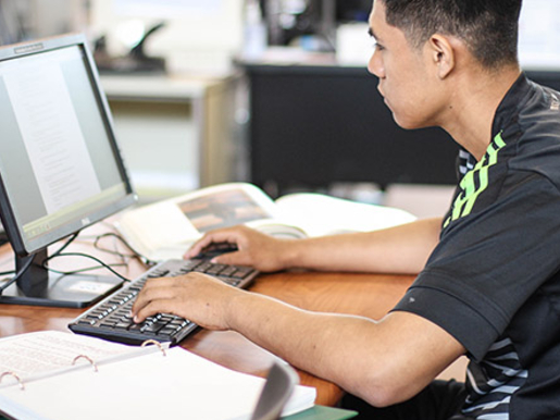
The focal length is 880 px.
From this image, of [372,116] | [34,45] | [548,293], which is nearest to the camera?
[548,293]

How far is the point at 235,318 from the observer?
114cm

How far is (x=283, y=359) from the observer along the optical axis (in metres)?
1.10

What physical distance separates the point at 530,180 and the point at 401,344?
0.25 m

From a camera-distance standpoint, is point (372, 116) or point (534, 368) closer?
point (534, 368)

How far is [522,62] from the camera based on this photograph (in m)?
3.74

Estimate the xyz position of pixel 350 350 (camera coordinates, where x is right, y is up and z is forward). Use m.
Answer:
(0.08, -0.17, 1.03)

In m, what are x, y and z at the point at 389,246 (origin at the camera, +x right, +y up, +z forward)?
(0.19, -0.06, 1.52)

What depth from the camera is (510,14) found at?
47.7 inches

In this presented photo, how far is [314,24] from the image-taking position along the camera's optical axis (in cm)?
459

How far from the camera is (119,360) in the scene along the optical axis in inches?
39.9

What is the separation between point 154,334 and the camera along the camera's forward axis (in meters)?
1.13

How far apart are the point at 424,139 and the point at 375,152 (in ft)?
0.71

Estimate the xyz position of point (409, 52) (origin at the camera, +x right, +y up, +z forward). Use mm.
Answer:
(180, 219, 1220)

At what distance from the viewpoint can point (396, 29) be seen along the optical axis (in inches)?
48.1

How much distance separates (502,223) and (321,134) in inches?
112

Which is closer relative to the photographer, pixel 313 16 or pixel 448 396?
pixel 448 396

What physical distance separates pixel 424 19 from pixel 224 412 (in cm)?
62

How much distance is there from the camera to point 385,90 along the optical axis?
1269 millimetres

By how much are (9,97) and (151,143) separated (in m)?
2.99

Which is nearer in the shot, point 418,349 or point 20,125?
point 418,349

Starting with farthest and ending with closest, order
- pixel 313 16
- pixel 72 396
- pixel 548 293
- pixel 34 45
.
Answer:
pixel 313 16
pixel 34 45
pixel 548 293
pixel 72 396

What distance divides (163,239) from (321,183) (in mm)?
2342
